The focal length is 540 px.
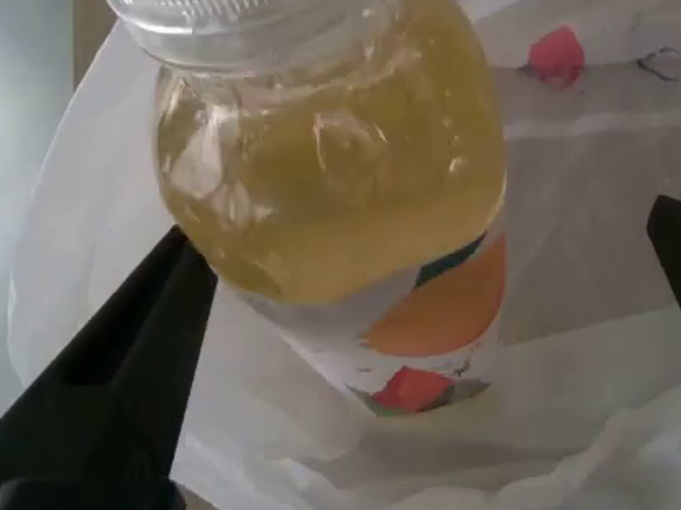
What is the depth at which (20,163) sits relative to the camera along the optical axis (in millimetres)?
1423

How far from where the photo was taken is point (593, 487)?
12.4 cm

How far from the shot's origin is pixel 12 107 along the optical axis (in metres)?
1.502

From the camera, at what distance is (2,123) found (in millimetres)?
1488

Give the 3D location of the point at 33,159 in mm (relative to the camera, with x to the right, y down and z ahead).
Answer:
(-769, -241, 1422)

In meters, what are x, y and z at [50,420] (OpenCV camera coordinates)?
(-0.037, 0.021, 0.073)

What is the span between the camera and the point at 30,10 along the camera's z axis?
5.382ft

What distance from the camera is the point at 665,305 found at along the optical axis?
6.15 inches

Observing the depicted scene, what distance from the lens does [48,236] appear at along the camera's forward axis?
177mm

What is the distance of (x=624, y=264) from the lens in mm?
170

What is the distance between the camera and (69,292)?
18.3cm
